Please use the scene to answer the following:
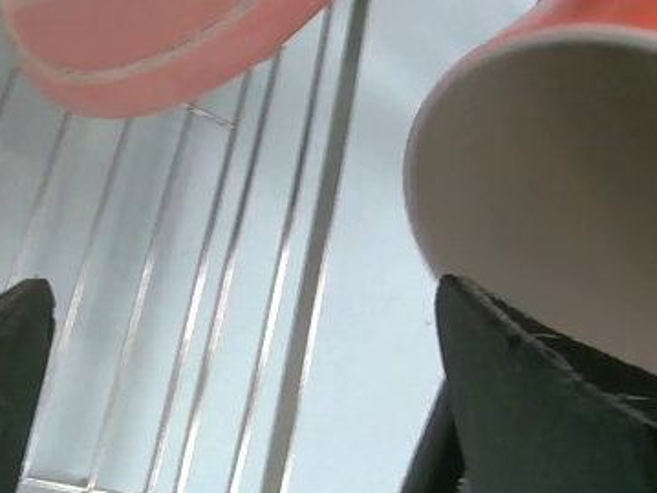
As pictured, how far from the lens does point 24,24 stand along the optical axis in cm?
27.9

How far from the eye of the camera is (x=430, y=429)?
46.9 centimetres

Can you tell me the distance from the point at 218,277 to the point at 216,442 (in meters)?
0.087

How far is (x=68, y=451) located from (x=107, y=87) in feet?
0.584

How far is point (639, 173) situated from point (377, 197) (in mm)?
275

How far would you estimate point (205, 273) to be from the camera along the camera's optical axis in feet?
1.265

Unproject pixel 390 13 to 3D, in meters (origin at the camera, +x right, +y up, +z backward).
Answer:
(0.044, 0.165, -0.507)

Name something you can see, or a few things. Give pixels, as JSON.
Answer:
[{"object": "rack wires", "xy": [209, 371]}]

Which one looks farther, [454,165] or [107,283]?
[107,283]

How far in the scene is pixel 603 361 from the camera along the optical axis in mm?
102

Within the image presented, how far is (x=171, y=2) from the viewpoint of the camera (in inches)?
9.47

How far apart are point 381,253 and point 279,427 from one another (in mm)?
203

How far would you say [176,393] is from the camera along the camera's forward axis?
1.193ft

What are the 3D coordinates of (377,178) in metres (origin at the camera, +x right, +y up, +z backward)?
(0.031, 0.045, -0.474)

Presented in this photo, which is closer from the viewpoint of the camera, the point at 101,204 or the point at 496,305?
the point at 496,305

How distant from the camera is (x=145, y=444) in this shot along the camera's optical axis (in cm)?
35.2

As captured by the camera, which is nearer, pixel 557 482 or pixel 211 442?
pixel 557 482

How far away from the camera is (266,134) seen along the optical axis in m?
0.424
